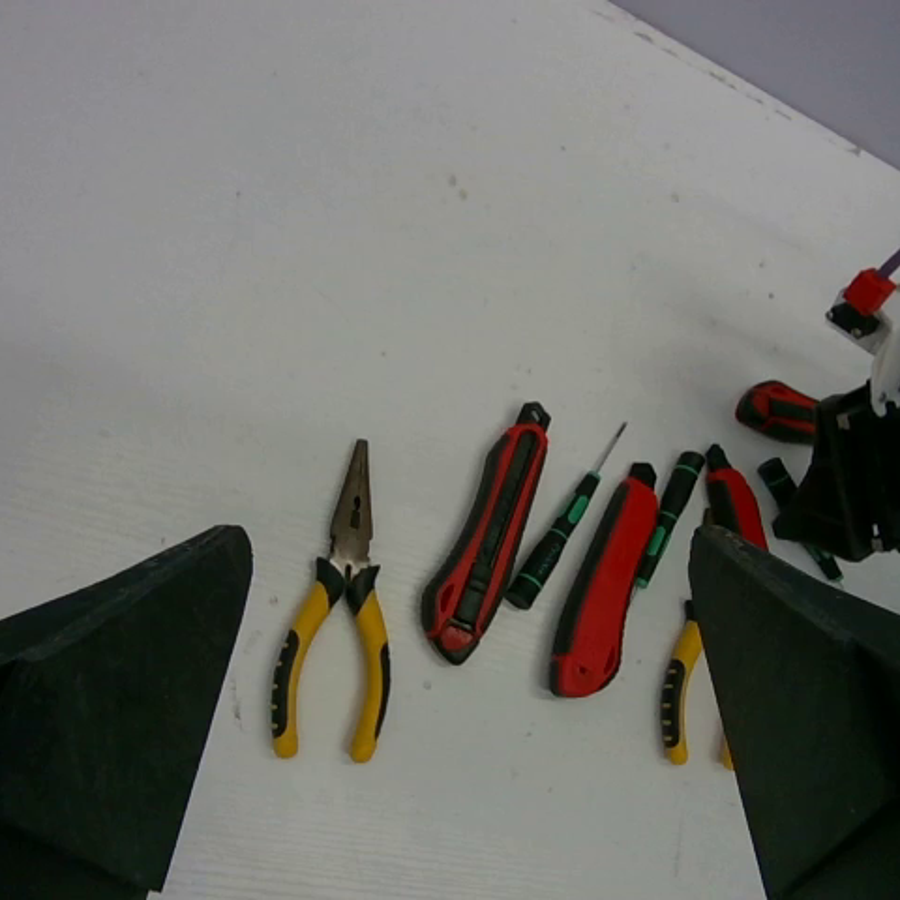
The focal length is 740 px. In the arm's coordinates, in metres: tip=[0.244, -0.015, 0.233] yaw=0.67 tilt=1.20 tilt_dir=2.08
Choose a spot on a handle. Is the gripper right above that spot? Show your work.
Handle: at (585, 660)
Going straight down, the gripper lands at: (302, 620)
Offset right in the picture: about 0.153 m
Offset up in the picture: about -0.018 m
Picture right, in the arm's axes = (cos(yaw), sin(yaw)) = (cos(0.67), sin(0.67)) = (0.784, 0.621)
Picture up, in the arm's axes = (-sin(yaw), cos(yaw)) = (-0.621, 0.784)
Move = offset right * picture right + offset up * picture up = 0.153 * (0.784, 0.621) + (-0.018) * (-0.621, 0.784) = (0.131, 0.081) m
Target = tip + move = (0.244, -0.015) + (0.131, 0.081) = (0.375, 0.066) m
Length of the move = sqrt(0.131^2 + 0.081^2) = 0.154 m
Lined up (within 0.02 m)? 0.154 >= 0.02, so no
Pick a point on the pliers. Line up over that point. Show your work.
Pliers: at (347, 572)
Going straight down, the gripper lands at: (302, 620)
Offset right in the picture: about 0.022 m
Offset up in the picture: about 0.025 m
Picture right, in the arm's axes = (cos(yaw), sin(yaw)) = (cos(0.67), sin(0.67)) = (0.784, 0.621)
Picture up, in the arm's axes = (-sin(yaw), cos(yaw)) = (-0.621, 0.784)
Move = offset right * picture right + offset up * picture up = 0.022 * (0.784, 0.621) + 0.025 * (-0.621, 0.784) = (0.002, 0.033) m
Target = tip + move = (0.244, -0.015) + (0.002, 0.033) = (0.246, 0.018) m
Length of the move = sqrt(0.002^2 + 0.033^2) = 0.033 m
Already lined up (within 0.02 m)? 0.033 >= 0.02, so no
